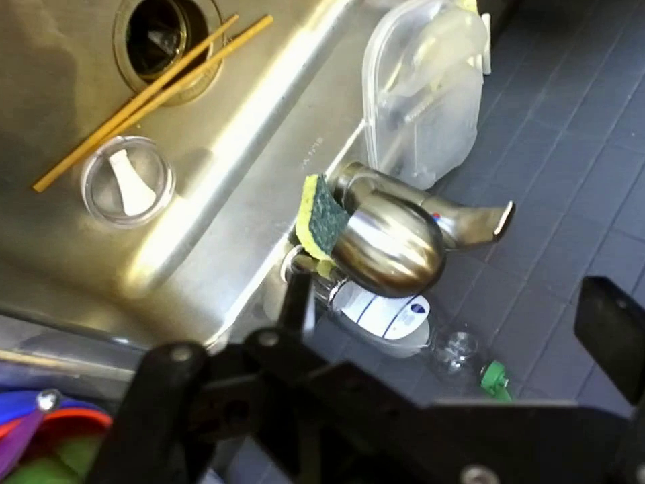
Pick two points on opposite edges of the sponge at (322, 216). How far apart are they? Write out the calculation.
Actual size ≈ 6.9 cm
Endpoints: (313, 257), (329, 188)
Apparent size = √((329 - 313)² + (257 - 188)²) = 71 px
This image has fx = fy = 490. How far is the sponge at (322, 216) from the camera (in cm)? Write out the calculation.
Depth = focal length · actual size / apparent size = 490 · 6.9 / 71 = 47.6 cm
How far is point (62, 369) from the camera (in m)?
0.315
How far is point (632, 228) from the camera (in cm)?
53.3
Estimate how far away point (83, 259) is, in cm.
46.0
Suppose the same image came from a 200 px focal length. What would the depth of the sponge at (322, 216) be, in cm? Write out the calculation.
Depth = focal length · actual size / apparent size = 200 · 6.9 / 71 = 19.4 cm
